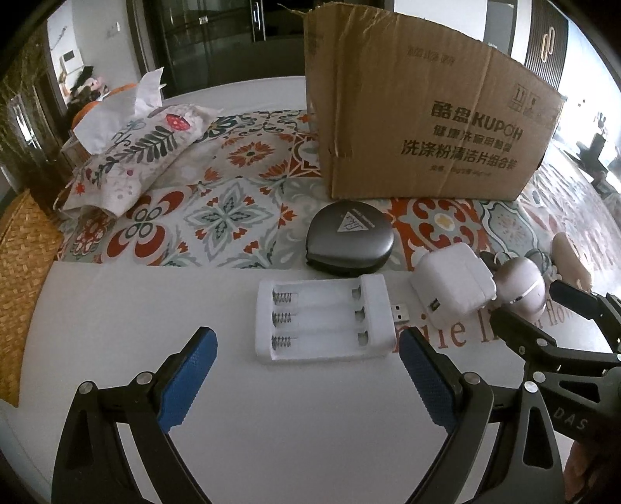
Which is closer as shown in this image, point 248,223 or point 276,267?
point 276,267

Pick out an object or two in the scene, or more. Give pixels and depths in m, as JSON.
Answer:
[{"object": "floral tissue pouch", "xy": [132, 155], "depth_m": 0.181}, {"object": "patterned mat", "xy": [233, 202], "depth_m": 0.198}, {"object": "white battery charger", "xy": [322, 320], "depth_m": 0.132}, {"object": "dark grey rounded case", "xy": [349, 240], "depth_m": 0.137}, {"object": "white power adapter", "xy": [452, 285], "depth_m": 0.115}, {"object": "white table", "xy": [117, 310], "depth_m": 0.141}]

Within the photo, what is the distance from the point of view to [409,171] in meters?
0.164

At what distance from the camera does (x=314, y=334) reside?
0.128m

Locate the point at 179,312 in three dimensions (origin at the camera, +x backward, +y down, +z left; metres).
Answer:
(-0.141, 0.033, 0.086)

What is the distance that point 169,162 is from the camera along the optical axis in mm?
230

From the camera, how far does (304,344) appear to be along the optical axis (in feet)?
0.407

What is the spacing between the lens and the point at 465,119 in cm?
11.9

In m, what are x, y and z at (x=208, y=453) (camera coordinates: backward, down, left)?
(-0.093, 0.106, 0.055)

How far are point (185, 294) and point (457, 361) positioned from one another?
184 millimetres

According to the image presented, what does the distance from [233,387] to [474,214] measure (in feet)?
0.795

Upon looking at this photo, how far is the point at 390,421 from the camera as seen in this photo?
4.05 inches

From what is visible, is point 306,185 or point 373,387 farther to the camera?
point 306,185

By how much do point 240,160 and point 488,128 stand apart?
0.240m

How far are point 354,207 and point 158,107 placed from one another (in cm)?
29.7

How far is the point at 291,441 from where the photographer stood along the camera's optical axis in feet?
0.327

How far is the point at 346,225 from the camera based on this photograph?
0.141 meters

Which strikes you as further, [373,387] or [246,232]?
[246,232]
